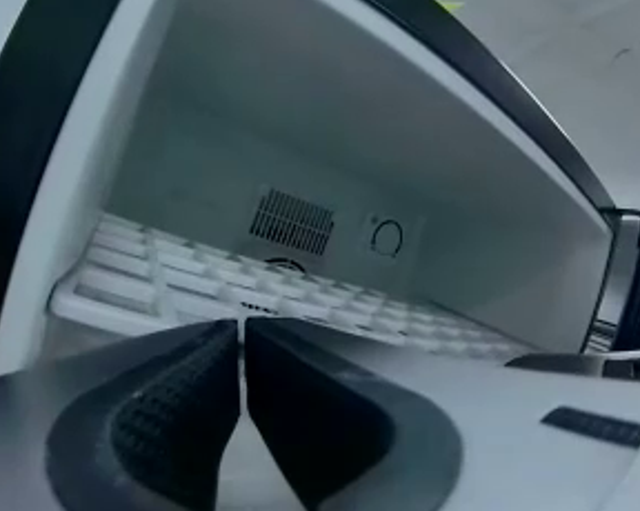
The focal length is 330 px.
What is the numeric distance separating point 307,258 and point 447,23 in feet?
0.87

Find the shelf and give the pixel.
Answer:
(192,281)

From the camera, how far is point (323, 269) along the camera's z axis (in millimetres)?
363

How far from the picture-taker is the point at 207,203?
281 mm

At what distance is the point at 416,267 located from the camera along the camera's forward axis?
41.3cm

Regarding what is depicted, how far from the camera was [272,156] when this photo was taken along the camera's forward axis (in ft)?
0.96

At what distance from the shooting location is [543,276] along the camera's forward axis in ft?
1.12

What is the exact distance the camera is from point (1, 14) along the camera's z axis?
103.1 cm

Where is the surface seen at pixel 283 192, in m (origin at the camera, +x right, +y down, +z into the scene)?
(-0.033, -0.058, 0.311)

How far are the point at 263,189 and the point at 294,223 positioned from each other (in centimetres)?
4.8

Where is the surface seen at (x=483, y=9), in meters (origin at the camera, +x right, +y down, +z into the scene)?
(1.873, -2.399, 2.872)

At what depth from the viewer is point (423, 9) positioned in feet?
0.33

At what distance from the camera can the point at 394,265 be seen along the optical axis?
0.40 metres

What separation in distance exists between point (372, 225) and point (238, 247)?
144 mm
